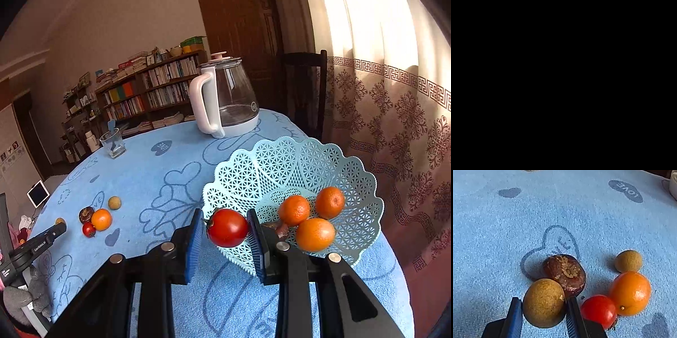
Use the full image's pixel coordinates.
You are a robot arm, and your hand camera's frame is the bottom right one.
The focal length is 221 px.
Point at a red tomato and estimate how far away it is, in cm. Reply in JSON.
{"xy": [598, 311], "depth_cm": 15.4}
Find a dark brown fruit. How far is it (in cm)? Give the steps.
Position in the image: (565, 274)
Opposite edges: (549, 256), (583, 290)
Size in pixels = sqrt((583 - 549)**2 + (290 - 256)**2) = 48 px
Physical size ~ 4.0 cm
Depth = focal length * physical size / size in pixels = 221 * 4.0 / 48 = 18.4 cm
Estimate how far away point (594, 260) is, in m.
0.23
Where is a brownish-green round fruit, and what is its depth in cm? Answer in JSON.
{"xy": [544, 303], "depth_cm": 11.3}
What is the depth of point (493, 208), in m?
0.26
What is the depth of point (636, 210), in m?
0.32
